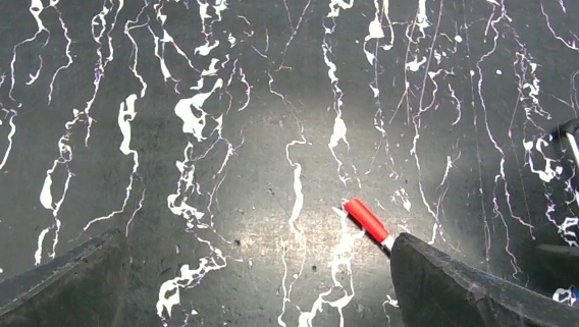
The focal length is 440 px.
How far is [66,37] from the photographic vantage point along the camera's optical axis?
37.2 cm

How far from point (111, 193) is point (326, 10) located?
252mm

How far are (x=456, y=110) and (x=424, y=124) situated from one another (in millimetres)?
34

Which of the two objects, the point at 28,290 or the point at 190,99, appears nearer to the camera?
the point at 28,290

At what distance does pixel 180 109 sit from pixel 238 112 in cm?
4.8

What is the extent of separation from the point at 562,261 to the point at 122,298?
297 millimetres

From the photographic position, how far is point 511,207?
1.268ft

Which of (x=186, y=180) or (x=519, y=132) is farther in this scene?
(x=519, y=132)

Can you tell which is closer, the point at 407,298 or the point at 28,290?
the point at 28,290

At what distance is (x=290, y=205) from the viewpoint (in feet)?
1.17

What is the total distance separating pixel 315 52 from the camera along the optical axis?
40.2 cm

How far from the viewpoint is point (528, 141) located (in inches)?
16.06

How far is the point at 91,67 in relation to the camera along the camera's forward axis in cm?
36.7

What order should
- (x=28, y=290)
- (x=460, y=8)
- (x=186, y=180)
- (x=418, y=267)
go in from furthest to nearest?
(x=460, y=8) → (x=186, y=180) → (x=418, y=267) → (x=28, y=290)

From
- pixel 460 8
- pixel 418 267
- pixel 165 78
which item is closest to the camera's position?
pixel 418 267

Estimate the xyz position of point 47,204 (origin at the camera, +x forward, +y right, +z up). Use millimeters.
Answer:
(330, -188, -32)

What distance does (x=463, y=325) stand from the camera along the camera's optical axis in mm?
97

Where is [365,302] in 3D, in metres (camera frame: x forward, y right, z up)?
(0.344, 0.059, -0.109)

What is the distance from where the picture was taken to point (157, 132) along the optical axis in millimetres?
359

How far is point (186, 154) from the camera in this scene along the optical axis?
1.173 ft

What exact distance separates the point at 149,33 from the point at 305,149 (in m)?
0.17

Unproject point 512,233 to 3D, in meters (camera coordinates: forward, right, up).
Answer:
(0.379, 0.188, -0.060)

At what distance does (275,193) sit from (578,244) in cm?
26.5
